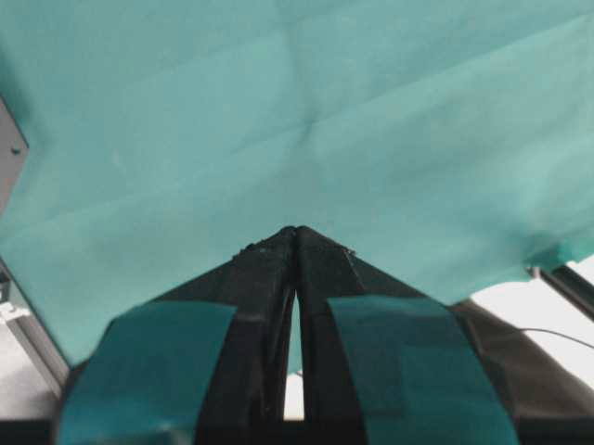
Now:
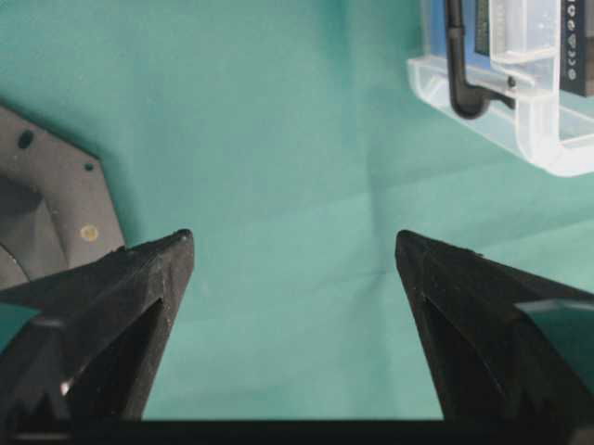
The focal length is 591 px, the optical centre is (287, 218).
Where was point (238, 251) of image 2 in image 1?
[147, 112]
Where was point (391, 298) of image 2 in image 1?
[323, 148]
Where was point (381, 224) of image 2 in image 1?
[301, 65]
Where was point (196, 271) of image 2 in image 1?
[103, 140]
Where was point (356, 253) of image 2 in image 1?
[279, 101]
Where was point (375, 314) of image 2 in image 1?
[309, 169]
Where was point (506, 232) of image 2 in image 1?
[436, 61]
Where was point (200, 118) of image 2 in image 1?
out of view
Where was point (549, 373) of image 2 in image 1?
on the gripper
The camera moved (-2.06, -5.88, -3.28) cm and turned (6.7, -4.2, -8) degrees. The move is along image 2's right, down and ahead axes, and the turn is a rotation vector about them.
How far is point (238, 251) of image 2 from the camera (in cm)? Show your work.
Same point in image 1: (147, 112)
Lens distortion: small
Without the rotation = (147, 112) rotated by (-6.7, 4.2, 8) degrees = (205, 168)
Parallax in y = 168 - 251 = -83 px
Pixels from centre = 168 - 218 = -50 px
Depth = (focal length * move down - pixels from centre * move ahead) / parallax = (591 * (-5.88) - (-50) * (-3.28)) / (-83) = (-3475.08 - 164) / (-83) = -3639.08 / (-83) = 43.8 cm
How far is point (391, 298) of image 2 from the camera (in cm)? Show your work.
Same point in image 1: (323, 148)
Lens distortion: small
Without the rotation = (323, 148) rotated by (-6.7, 4.2, 8) degrees = (371, 226)
Parallax in y = 226 - 298 = -72 px
Pixels from centre = 226 - 218 = 8 px
Depth = (focal length * move down - pixels from centre * move ahead) / parallax = (591 * (-5.88) - 8 * (-3.28)) / (-72) = (-3475.08 - (-26.24)) / (-72) = -3448.84 / (-72) = 47.9 cm
